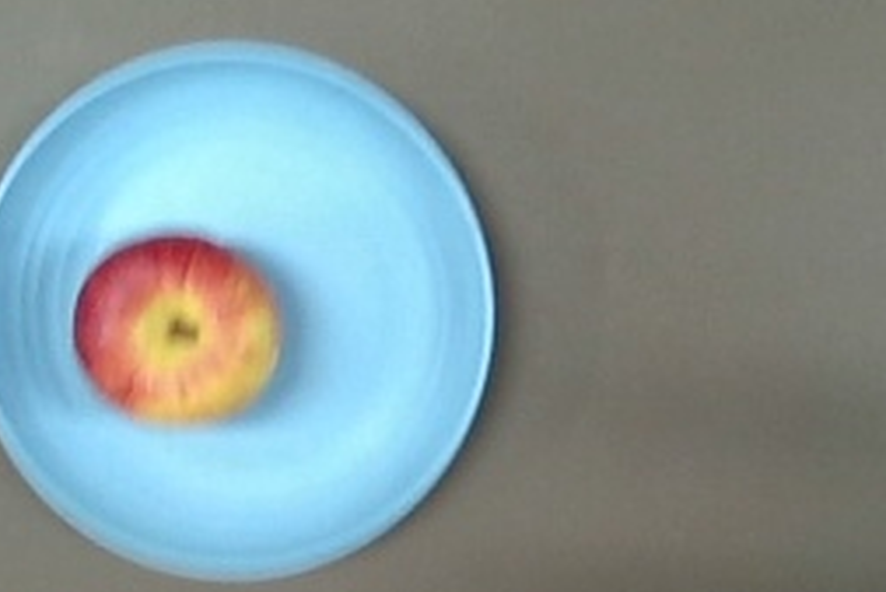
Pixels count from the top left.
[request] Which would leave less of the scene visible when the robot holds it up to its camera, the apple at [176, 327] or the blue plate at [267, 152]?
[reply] the blue plate
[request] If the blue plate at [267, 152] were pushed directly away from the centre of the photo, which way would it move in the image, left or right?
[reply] left
